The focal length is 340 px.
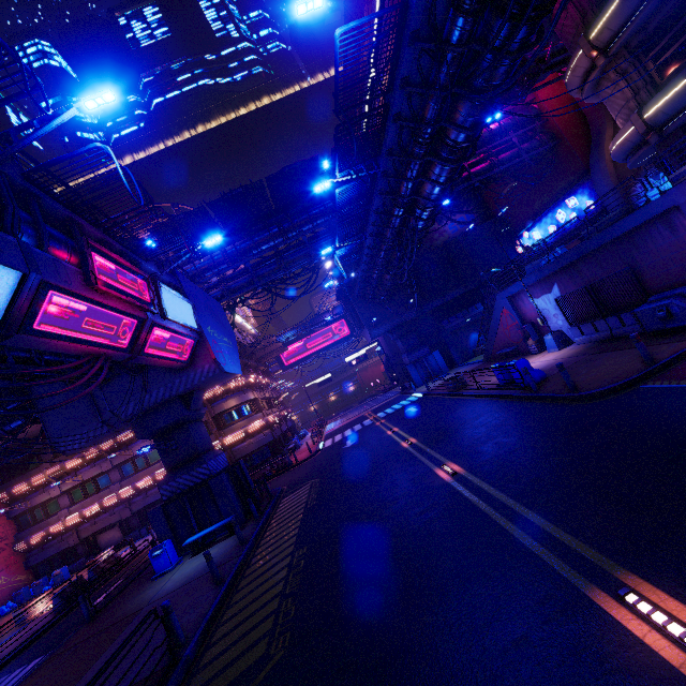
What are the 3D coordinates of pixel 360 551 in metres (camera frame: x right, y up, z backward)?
(0.46, -5.41, -8.91)

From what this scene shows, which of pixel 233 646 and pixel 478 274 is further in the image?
pixel 478 274

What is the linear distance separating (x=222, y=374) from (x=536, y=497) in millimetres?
15818

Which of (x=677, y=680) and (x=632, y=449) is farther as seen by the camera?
(x=632, y=449)

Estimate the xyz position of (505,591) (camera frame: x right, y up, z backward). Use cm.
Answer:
(254, -388, -537)

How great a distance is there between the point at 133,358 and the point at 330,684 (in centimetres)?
1178

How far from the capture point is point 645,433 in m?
7.64

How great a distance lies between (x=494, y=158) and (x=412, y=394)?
74.5 ft

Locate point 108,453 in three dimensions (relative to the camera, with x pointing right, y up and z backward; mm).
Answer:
(-21999, -10421, -32219)

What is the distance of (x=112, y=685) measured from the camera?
8172mm

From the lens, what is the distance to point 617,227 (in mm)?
14070

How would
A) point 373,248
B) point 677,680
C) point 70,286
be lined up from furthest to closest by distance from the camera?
point 373,248 → point 70,286 → point 677,680

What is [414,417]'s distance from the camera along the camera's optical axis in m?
23.2

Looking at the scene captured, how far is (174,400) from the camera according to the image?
18.3 metres

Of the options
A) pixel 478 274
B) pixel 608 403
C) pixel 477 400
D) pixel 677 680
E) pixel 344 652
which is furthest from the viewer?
pixel 478 274

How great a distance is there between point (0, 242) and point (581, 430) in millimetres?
14776

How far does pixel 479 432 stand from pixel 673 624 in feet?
32.2

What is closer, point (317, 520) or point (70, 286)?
point (70, 286)

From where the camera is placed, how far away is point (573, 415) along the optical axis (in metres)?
10.5

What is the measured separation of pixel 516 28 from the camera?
9.65m

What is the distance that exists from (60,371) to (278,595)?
508 inches

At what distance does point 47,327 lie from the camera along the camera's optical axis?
29.2 feet

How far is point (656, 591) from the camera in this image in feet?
13.9
